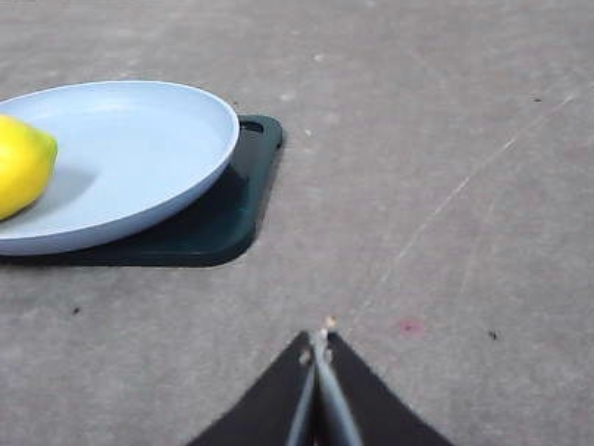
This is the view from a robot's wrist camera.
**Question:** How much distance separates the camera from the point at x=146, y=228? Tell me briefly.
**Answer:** 35.6 cm or so.

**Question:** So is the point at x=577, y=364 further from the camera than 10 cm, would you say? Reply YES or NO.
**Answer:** YES

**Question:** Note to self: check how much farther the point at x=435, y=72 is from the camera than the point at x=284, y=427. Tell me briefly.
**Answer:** 45.1 cm.

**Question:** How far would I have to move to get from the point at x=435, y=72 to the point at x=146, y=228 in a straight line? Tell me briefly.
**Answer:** It comes to 29.7 cm.

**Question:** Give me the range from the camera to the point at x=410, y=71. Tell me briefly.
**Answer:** Around 54.5 cm.

